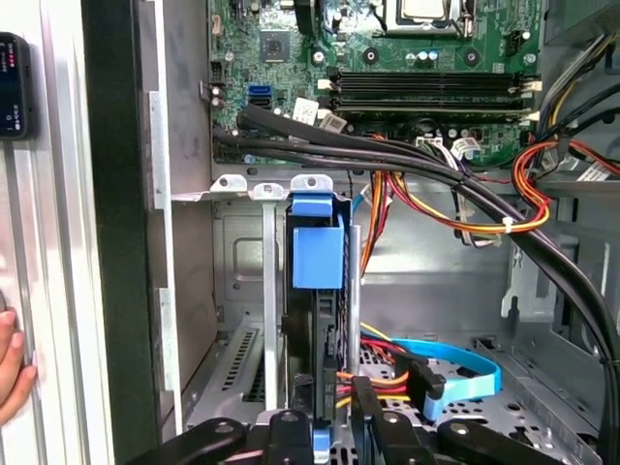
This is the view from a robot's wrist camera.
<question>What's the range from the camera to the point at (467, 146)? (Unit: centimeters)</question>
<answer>28.0 centimeters</answer>
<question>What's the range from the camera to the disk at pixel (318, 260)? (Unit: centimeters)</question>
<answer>16.2 centimeters</answer>
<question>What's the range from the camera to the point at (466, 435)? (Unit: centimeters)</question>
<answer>10.0 centimeters</answer>
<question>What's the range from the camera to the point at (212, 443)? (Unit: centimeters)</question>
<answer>9.5 centimeters</answer>
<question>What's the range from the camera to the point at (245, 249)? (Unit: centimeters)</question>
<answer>32.0 centimeters</answer>
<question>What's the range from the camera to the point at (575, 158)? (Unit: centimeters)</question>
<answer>28.0 centimeters</answer>
